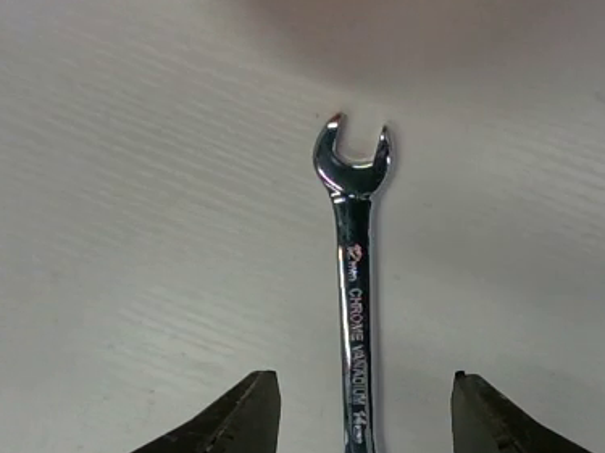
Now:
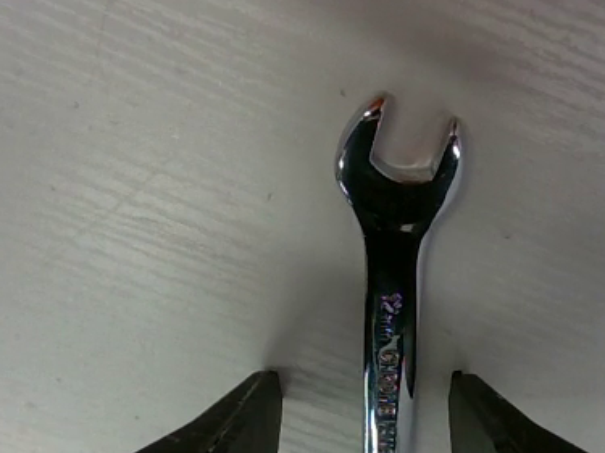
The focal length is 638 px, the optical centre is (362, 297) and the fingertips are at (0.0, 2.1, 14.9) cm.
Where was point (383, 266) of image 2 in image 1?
[346, 224]
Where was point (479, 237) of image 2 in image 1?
[410, 207]
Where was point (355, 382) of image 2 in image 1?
[335, 318]
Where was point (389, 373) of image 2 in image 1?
[357, 306]
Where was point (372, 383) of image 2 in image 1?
[345, 315]
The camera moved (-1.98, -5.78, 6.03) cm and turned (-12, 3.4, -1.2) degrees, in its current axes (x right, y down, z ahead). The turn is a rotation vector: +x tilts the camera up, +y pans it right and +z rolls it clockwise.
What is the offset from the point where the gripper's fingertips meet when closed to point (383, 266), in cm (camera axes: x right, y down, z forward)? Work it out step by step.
Same point in image 1: (346, 224)
Lens distortion: small
Corrected for the turn = (346, 224) rotated by (12, -3.4, 1.2) degrees = (309, 82)
Shift in y = 82 - 266 = -184 px
Pixels from centre = 82 - 297 = -215 px
Depth = (focal length * move down - pixels from centre * move ahead) / shift = (638 * (-5.78) - (-215) * 6.03) / (-184) = (-3687.64 - (-1296.45)) / (-184) = -2391.19 / (-184) = 13.0 cm
Right of the camera = (x - centre x) * depth / focal length = (383 - 362) * 13.0 / 638 = 0.4 cm
Down from the camera = (y - centre y) * depth / focal length = (266 - 297) * 13.0 / 638 = -0.6 cm
From the fingertips = (right, down, depth) - fingertips = (0.4, -0.6, 13.0) - (0.0, 2.1, 14.9) = (0.4, -2.7, -1.9) cm
Would closing now pinch that exact spot? no
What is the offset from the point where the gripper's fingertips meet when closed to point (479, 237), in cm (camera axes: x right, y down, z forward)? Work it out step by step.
Same point in image 1: (410, 207)
Lens distortion: small
Corrected for the turn = (410, 207) rotated by (12, -3.4, 1.2) degrees = (377, 66)
Shift in y = 66 - 237 = -171 px
Pixels from centre = 66 - 297 = -231 px
Depth = (focal length * move down - pixels from centre * move ahead) / shift = (638 * (-5.78) - (-231) * 6.03) / (-171) = (-3687.64 - (-1392.93)) / (-171) = -2294.71 / (-171) = 13.4 cm
Right of the camera = (x - centre x) * depth / focal length = (479 - 362) * 13.4 / 638 = 2.5 cm
Down from the camera = (y - centre y) * depth / focal length = (237 - 297) * 13.4 / 638 = -1.3 cm
From the fingertips = (right, down, depth) - fingertips = (2.5, -1.3, 13.4) - (0.0, 2.1, 14.9) = (2.5, -3.4, -1.5) cm
Would closing now pinch that exact spot? no
